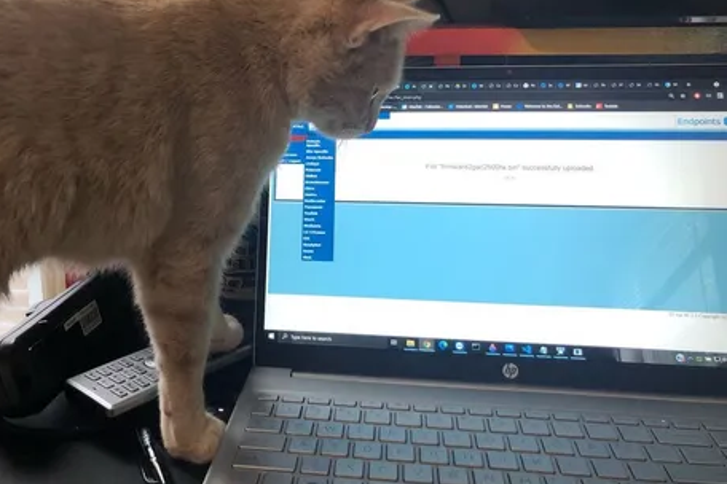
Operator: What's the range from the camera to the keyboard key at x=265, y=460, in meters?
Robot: about 0.625 metres
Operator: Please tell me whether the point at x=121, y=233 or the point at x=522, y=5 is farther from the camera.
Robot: the point at x=522, y=5
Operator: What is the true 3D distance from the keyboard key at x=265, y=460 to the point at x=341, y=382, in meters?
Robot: about 0.089 metres
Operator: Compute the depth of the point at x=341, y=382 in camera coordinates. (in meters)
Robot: about 0.697 metres
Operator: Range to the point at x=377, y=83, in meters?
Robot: about 0.709 metres
